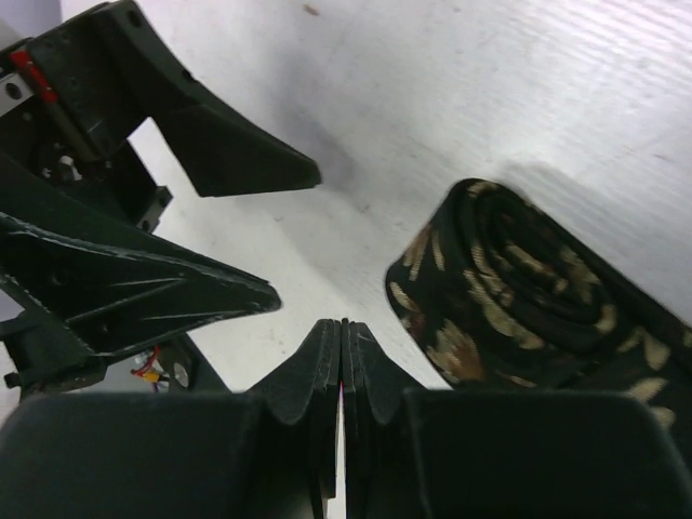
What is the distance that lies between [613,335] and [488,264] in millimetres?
51

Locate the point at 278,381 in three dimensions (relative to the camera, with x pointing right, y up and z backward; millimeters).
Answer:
(-13, -25, -86)

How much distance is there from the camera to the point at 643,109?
145 mm

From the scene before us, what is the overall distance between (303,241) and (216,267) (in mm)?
136

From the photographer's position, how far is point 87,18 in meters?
0.181

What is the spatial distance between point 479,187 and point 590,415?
143 millimetres

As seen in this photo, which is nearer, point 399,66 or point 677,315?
point 677,315

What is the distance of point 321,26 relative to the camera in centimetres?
23.1

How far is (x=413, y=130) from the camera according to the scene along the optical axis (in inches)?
8.22

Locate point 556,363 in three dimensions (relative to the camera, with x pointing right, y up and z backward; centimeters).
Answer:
(7.4, -3.7, -14.7)

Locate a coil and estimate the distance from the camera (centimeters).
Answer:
(519, 292), 14.5 centimeters

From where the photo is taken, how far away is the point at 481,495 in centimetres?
2.7

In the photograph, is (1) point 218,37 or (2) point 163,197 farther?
(1) point 218,37

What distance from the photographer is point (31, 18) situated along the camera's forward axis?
48.7 centimetres

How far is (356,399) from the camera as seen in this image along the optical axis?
77 millimetres

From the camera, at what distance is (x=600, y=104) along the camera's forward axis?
153 mm

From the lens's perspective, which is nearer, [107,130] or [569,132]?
[569,132]

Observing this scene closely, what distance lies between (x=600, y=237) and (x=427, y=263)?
0.068m
